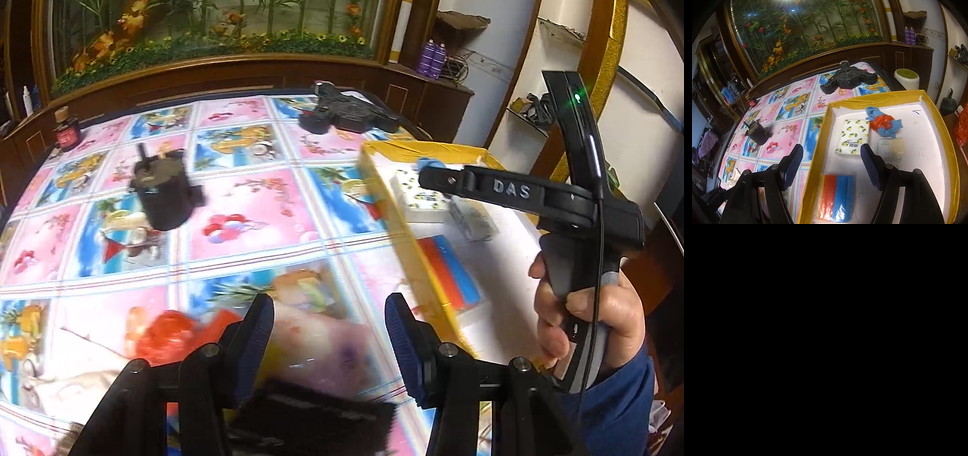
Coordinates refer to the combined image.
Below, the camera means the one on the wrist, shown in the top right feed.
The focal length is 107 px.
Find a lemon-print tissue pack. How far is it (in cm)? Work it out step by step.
Position in the image: (852, 137)
Edge pixels: (840, 135), (868, 138)
Size in the image = √((868 - 840)² + (138 - 135)²) = 28 px
Physical size ≈ 4.9 cm
Depth = focal length × physical size / size in the image = 107 × 4.9 / 28 = 18.7 cm
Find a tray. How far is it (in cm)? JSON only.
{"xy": [812, 169], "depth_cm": 15.3}
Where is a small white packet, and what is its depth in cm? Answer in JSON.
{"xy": [888, 148], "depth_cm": 14.6}
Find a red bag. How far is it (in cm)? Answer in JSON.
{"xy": [883, 124], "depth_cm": 16.9}
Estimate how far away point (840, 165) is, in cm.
17.7
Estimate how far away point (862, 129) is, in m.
0.18
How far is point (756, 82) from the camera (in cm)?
117.6
